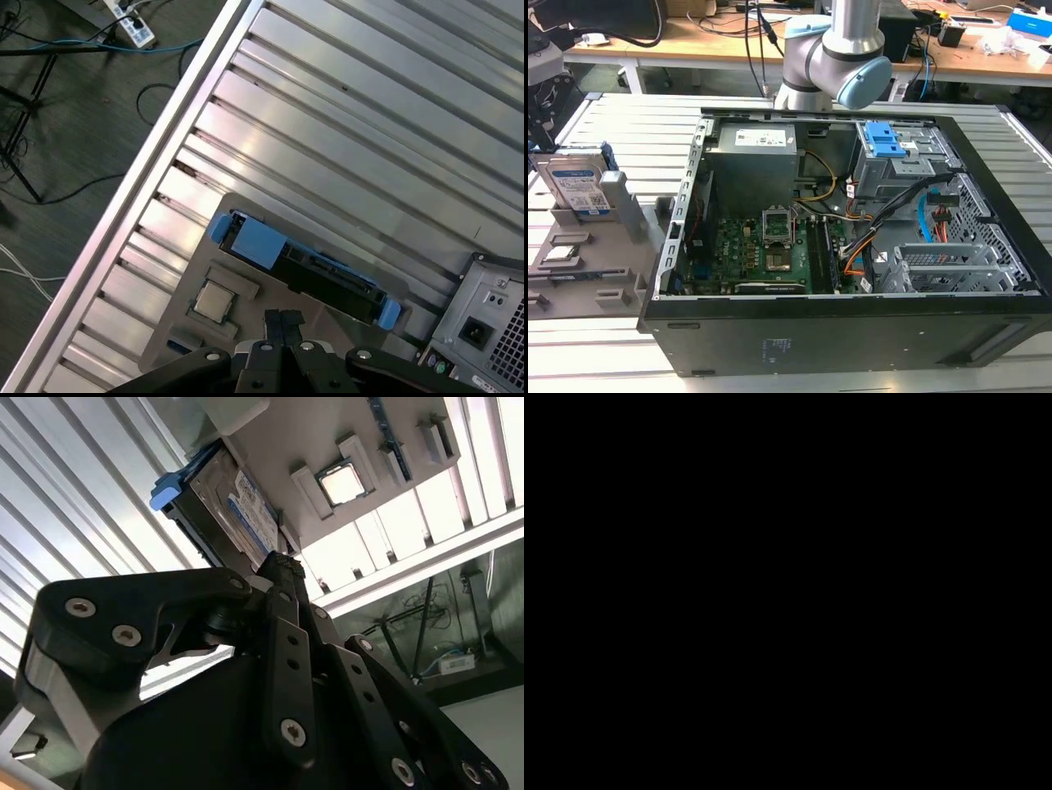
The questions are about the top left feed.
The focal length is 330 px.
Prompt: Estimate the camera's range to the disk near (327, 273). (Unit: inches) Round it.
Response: 8 in

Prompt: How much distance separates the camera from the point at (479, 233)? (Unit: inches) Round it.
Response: 14 in

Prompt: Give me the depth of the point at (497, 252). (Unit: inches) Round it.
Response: 14 in

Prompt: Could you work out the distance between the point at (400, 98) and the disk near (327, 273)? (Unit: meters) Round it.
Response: 0.25 m

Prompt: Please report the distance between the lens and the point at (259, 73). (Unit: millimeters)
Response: 353 mm

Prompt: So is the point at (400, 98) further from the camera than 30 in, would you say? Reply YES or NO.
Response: NO

